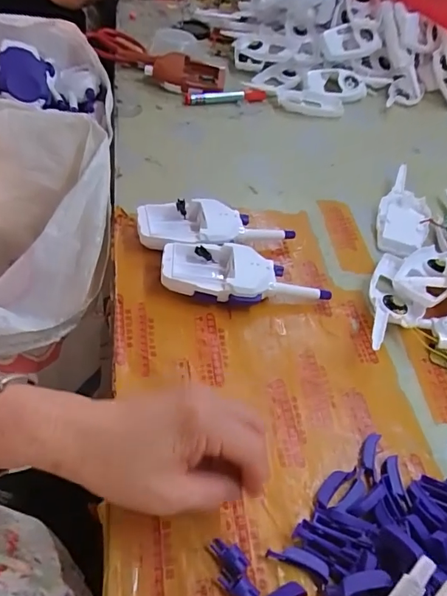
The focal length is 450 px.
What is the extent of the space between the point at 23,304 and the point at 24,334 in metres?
0.050

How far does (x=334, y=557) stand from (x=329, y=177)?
570 mm

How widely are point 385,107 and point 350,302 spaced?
476 mm

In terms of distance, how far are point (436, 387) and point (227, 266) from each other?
0.754ft

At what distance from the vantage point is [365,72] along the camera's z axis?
80.9 centimetres

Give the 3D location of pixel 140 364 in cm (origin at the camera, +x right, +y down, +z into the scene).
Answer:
(-7.2, 5.8, 39.1)

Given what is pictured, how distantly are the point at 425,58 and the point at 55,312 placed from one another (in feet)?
2.553

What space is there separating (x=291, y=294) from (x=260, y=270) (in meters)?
0.044

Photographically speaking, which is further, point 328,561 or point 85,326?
point 85,326

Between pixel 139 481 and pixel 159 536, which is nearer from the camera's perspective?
pixel 139 481

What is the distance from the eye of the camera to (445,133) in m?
0.740

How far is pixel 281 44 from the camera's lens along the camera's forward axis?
0.797 metres

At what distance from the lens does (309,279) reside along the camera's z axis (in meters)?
0.487

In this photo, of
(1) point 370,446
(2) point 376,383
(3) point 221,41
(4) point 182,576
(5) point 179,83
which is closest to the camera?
(4) point 182,576

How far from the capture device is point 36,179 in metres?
0.526

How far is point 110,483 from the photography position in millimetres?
244

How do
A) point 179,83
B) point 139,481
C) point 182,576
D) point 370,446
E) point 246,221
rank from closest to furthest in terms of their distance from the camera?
point 139,481
point 182,576
point 370,446
point 246,221
point 179,83

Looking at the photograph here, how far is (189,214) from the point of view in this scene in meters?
0.502

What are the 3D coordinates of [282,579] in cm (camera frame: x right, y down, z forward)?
(3.9, 18.6, 29.0)

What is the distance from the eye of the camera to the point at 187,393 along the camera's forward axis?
10.18 inches

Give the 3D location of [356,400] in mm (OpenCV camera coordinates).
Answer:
(117, 91, 393)

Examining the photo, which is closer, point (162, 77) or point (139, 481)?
point (139, 481)

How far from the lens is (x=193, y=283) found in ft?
1.383
